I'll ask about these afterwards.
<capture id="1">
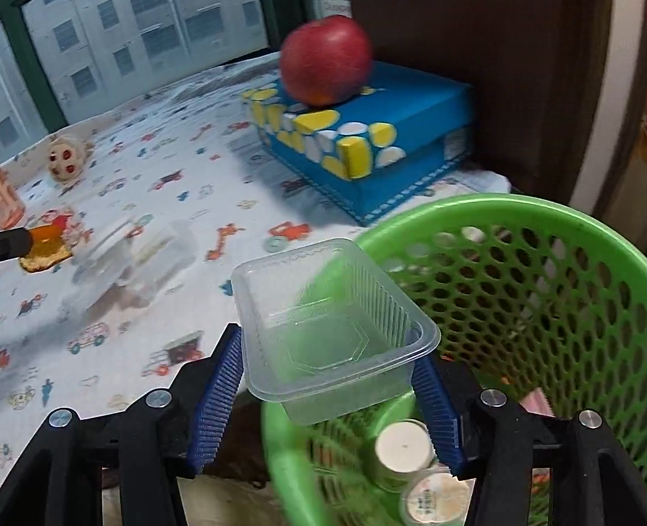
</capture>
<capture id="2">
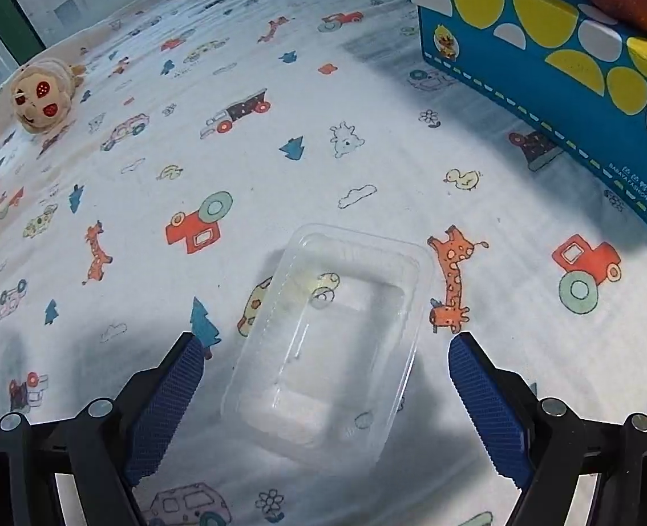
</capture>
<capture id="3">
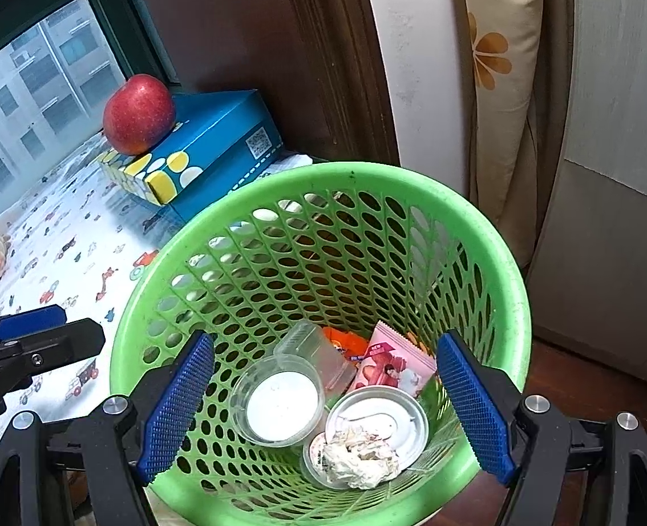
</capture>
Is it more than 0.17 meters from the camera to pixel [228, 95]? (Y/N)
Y
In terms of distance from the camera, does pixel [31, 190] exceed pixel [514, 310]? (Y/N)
Y
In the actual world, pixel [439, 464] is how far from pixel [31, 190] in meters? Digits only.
0.992
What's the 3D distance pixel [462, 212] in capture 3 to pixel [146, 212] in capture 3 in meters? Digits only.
0.395
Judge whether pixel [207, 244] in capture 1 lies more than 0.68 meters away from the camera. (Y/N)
N
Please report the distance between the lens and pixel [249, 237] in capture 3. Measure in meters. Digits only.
0.306
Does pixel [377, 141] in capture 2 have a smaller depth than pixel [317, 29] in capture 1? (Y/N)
Y
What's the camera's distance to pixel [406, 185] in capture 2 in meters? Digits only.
0.175
